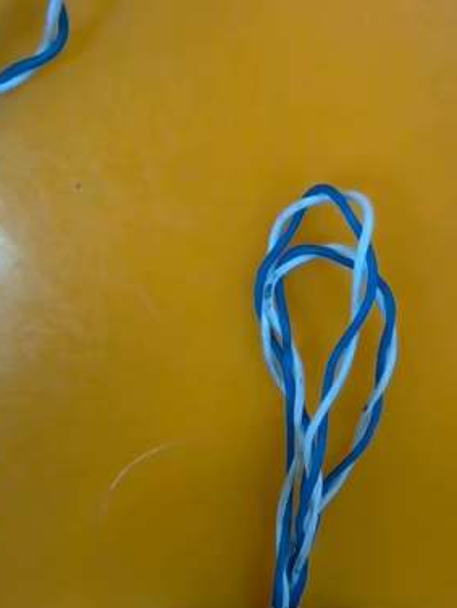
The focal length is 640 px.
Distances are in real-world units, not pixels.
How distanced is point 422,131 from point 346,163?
0.034ft

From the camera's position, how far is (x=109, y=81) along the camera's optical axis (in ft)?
0.27

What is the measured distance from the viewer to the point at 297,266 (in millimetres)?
85

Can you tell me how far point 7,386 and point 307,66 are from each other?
0.06 m

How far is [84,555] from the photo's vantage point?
0.10 meters

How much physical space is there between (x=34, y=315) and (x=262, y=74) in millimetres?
43

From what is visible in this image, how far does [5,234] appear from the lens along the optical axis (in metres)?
0.09

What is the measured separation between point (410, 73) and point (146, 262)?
0.135 ft

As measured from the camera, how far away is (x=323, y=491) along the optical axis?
9.3 cm

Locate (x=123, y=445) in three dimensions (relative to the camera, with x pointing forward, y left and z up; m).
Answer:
(0.092, 0.015, -0.021)

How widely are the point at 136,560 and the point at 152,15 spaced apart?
76 millimetres

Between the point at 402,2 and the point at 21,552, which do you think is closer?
the point at 402,2

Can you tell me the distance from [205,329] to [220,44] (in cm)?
3.6

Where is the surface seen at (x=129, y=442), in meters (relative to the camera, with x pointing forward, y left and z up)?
(0.092, 0.014, -0.020)

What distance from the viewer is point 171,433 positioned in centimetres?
9.1

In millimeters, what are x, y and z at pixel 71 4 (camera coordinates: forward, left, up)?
(79, 19, 36)

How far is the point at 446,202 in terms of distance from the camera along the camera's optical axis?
82 mm

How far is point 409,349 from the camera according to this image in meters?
0.09

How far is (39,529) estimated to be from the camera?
9.6 centimetres
